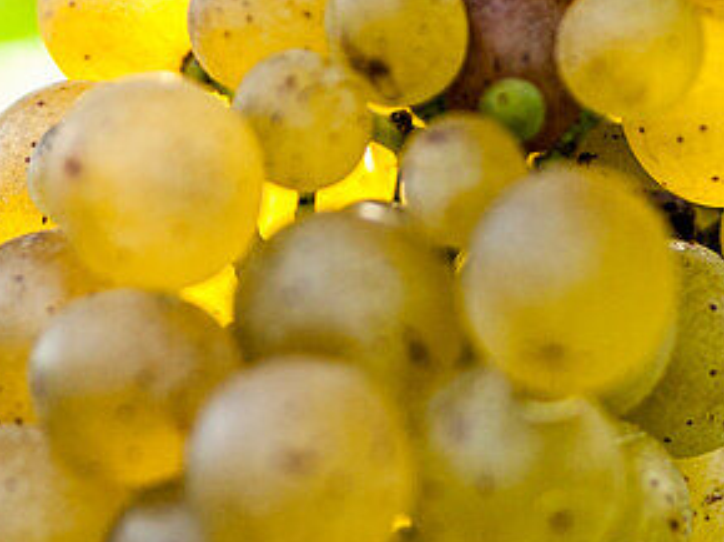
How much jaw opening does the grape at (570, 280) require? ~1.4 cm
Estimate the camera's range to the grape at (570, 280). ~19.1 cm
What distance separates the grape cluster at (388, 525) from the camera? ~19.8 cm
